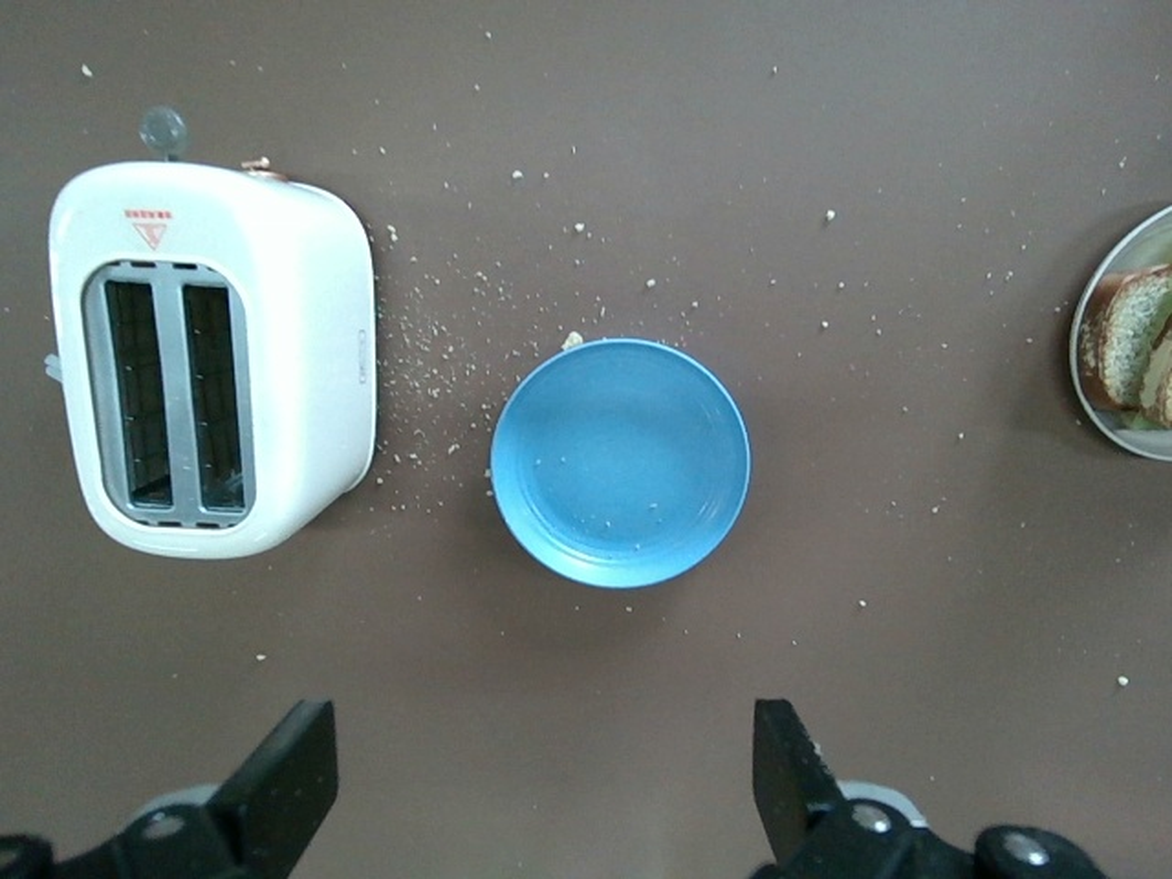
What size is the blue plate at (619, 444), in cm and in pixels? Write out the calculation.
True size ≈ 19.4 cm
Opposite edges: (531, 553), (709, 374)
Size in pixels = √((709 − 531)² + (553 − 374)²) = 252 px
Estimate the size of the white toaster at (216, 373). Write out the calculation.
True size ≈ 21.4 cm
Opposite edges: (206, 166), (225, 558)
Size in pixels = √((225 − 206)² + (558 − 166)²) = 392 px
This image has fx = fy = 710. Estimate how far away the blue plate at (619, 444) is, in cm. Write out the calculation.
Depth = focal length × true size ÷ size in pixels = 710 × 19.4 ÷ 252 = 54.7 cm
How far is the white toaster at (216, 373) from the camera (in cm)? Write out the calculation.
Depth = focal length × true size ÷ size in pixels = 710 × 21.4 ÷ 392 = 38.8 cm
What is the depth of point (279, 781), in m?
0.122
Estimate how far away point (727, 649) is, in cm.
60.4
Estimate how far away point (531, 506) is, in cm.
56.1
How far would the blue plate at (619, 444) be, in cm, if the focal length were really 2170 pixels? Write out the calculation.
Depth = focal length × true size ÷ size in pixels = 2170 × 19.4 ÷ 252 = 167.1 cm
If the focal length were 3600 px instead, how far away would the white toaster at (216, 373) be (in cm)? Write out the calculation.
Depth = focal length × true size ÷ size in pixels = 3600 × 21.4 ÷ 392 = 196.5 cm
